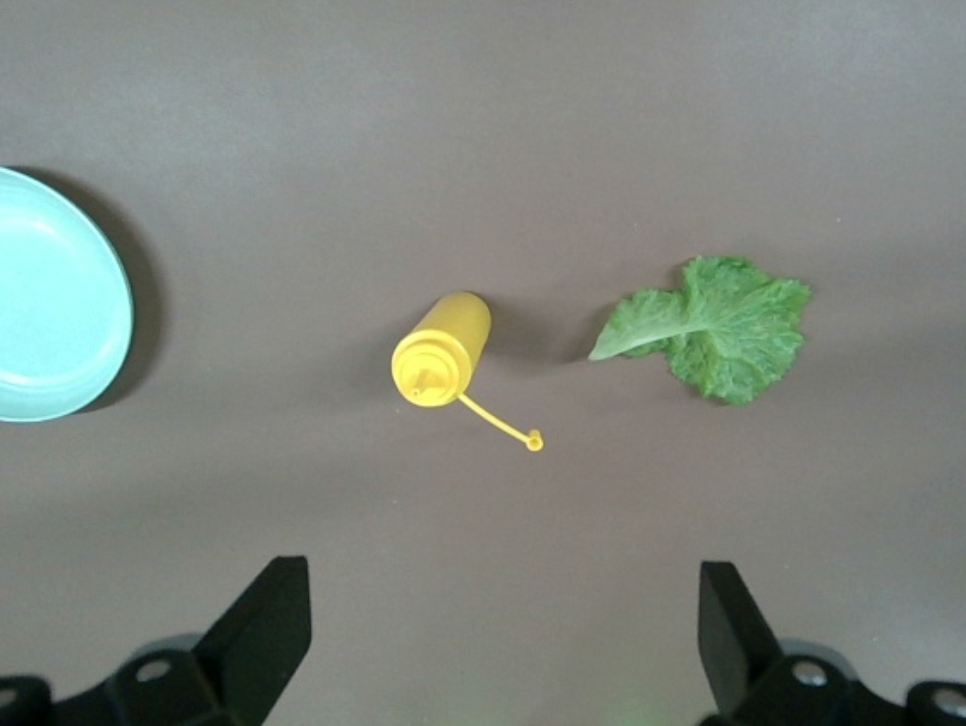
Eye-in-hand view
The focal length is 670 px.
Operator: Pushing the leaf leftward: does that bring it nearer the image centre?
Robot: yes
Operator: Is the pixel column number of the leaf higher than that of the image's centre column?
Robot: yes
